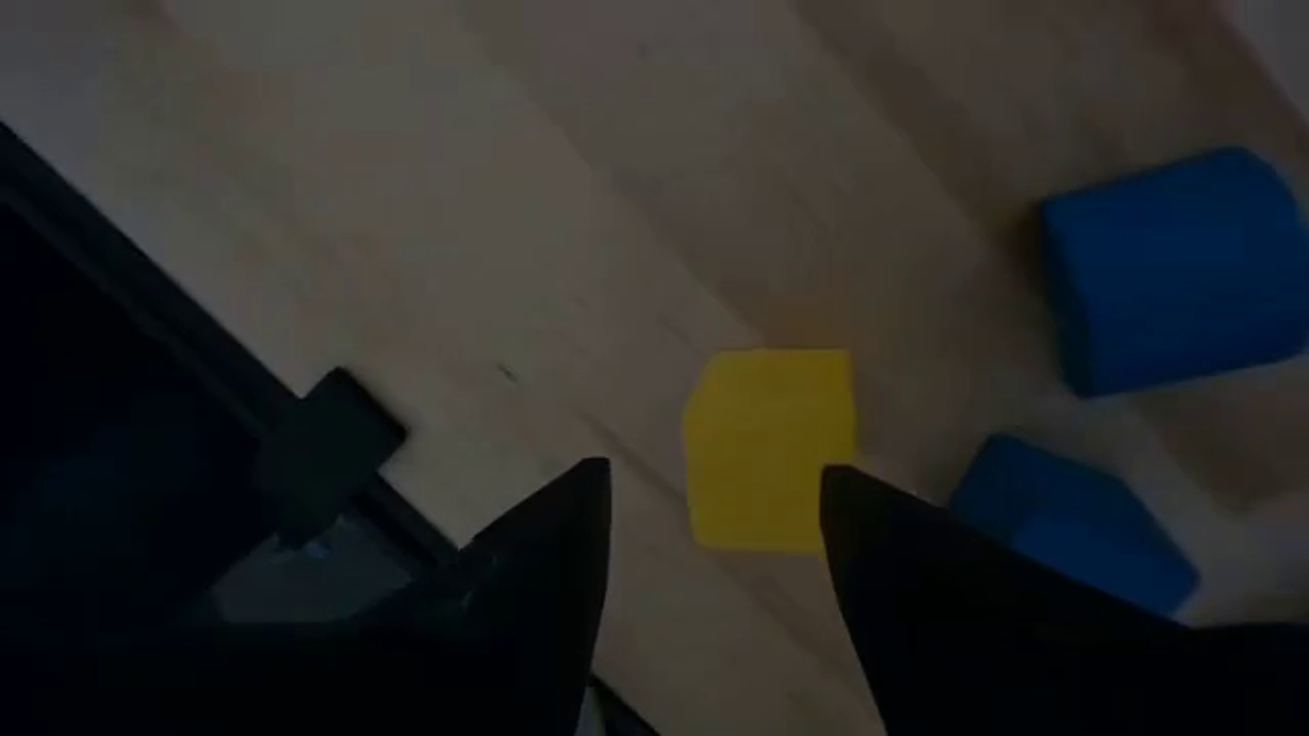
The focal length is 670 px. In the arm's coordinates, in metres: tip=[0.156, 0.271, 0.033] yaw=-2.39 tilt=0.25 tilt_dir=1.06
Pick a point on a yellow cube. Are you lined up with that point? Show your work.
Yellow cube: pixel (768, 444)
Where the gripper would land: (739, 441)
Offset right in the picture ≈ 0.006 m
Offset up in the picture ≈ 0.000 m
Picture right, in the arm's axes = (cos(yaw), sin(yaw)) = (cos(-2.39), sin(-2.39)) = (-0.731, -0.683)
Picture up, in the arm's axes = (-sin(yaw), cos(yaw)) = (0.683, -0.731)
Move = offset right × picture right + offset up × picture up = 0.006 × (-0.731, -0.683) + 0.000 × (0.683, -0.731) = (-0.004, -0.004) m
New position = tip + move = (0.156, 0.271) + (-0.004, -0.004) = (0.152, 0.267) m
Length of the move = √((-0.004)² + (-0.004)²) = 0.006 m
Lined up (within 0.02 m)? 0.006 < 0.02, so yes
